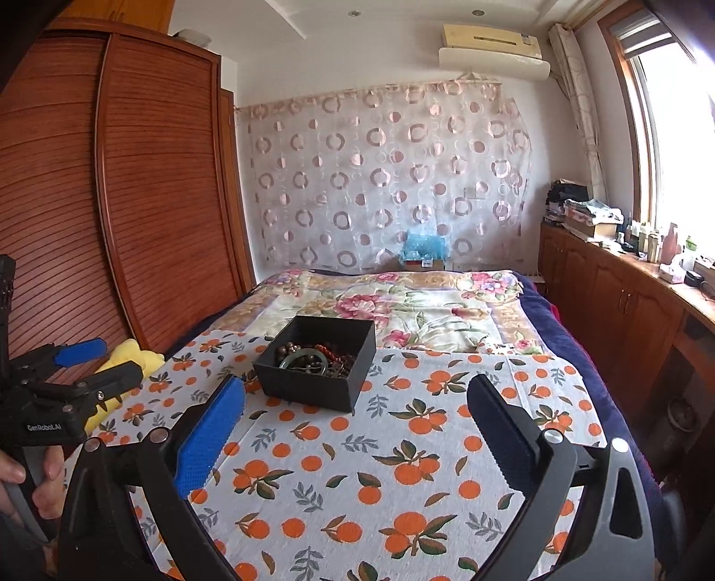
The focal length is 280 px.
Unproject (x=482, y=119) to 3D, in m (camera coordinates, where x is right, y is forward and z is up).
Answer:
(0.939, 1.554, 1.352)

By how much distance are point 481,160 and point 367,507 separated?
7.040 feet

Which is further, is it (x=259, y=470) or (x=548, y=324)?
(x=548, y=324)

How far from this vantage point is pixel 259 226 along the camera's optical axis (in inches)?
88.99

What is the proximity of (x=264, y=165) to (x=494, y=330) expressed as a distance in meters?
2.104

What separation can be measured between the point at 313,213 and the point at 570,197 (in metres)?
2.005

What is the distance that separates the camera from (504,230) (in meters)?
1.856

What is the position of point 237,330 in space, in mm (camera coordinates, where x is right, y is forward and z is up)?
(-455, 989, -114)

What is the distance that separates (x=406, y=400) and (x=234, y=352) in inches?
11.98

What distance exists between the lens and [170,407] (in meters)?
0.318

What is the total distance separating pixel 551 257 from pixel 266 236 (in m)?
2.344

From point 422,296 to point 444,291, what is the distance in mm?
125

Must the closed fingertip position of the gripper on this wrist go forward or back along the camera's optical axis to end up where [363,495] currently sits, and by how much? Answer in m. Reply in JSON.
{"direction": "forward", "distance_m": 0.080}

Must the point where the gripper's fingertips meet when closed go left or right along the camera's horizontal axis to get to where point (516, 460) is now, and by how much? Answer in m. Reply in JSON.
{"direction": "right", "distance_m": 0.047}

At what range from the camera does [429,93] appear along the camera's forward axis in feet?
5.146

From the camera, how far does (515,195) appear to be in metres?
1.725

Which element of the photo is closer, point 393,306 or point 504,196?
point 393,306

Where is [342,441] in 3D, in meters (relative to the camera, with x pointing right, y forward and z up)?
(-0.015, 0.272, -0.152)

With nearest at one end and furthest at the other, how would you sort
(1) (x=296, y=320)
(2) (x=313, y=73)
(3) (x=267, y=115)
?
(1) (x=296, y=320), (2) (x=313, y=73), (3) (x=267, y=115)

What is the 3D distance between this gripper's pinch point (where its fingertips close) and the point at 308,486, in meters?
0.177

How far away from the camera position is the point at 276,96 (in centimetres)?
177.6

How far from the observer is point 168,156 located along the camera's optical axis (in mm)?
832

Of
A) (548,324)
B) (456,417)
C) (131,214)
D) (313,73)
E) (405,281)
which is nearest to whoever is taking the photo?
(456,417)

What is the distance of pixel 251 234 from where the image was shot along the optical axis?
2303 mm

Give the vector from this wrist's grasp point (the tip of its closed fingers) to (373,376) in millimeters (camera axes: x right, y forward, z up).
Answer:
(23, 234, -66)

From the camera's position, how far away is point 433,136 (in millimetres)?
1716

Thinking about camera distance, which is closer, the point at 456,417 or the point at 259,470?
the point at 259,470
